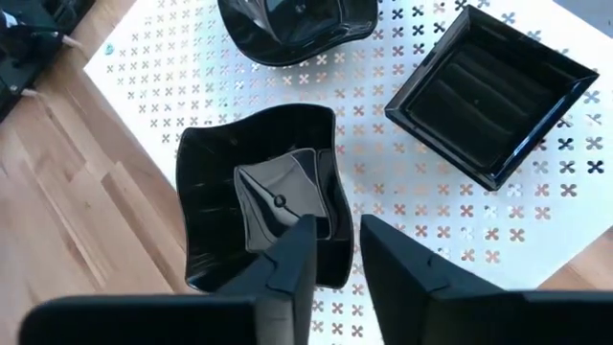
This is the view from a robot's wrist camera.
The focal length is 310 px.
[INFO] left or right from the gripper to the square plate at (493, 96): Right
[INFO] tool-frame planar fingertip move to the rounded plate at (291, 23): Left: 0.02 m, up: 0.07 m
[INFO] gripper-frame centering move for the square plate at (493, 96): Right: 0.08 m, up: 0.04 m
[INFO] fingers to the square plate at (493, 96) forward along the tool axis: 0.06 m
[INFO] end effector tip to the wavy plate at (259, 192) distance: 0.08 m
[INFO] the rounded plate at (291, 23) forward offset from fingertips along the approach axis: 0.10 m
